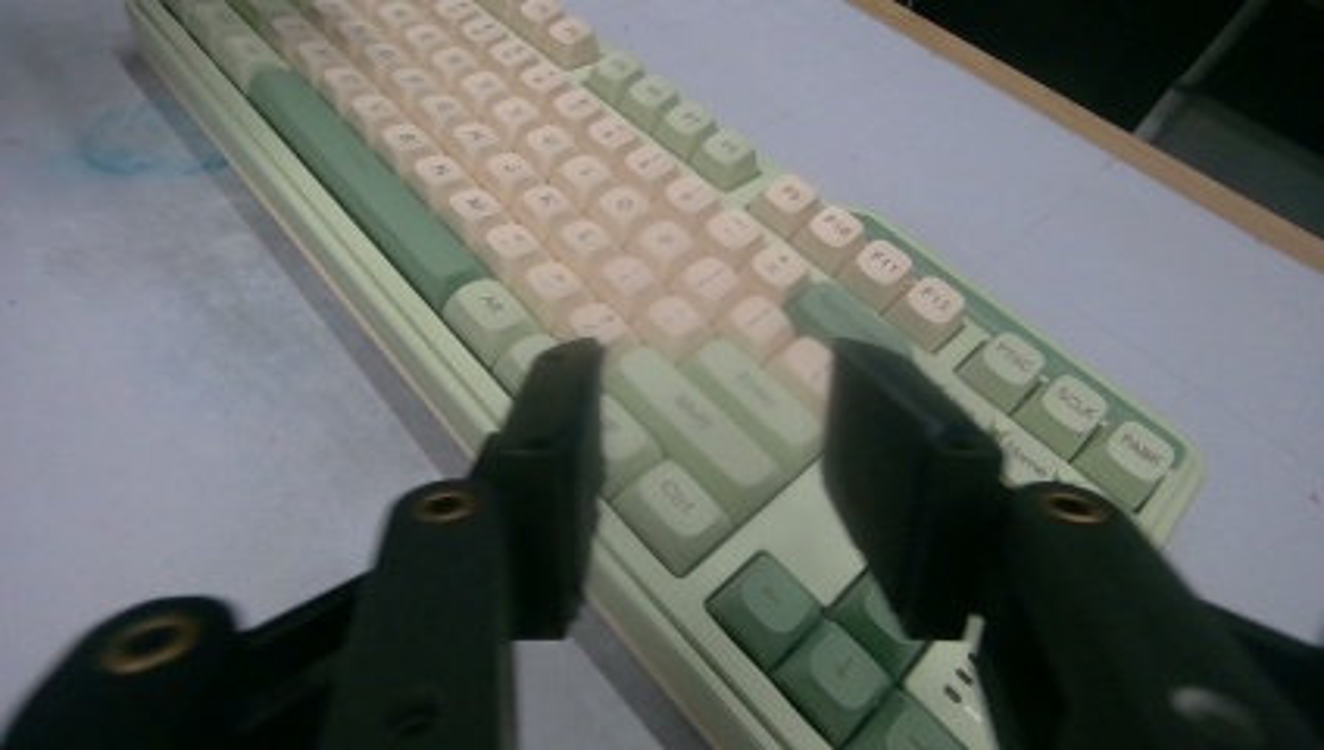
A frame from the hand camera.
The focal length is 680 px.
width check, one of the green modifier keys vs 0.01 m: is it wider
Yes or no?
yes
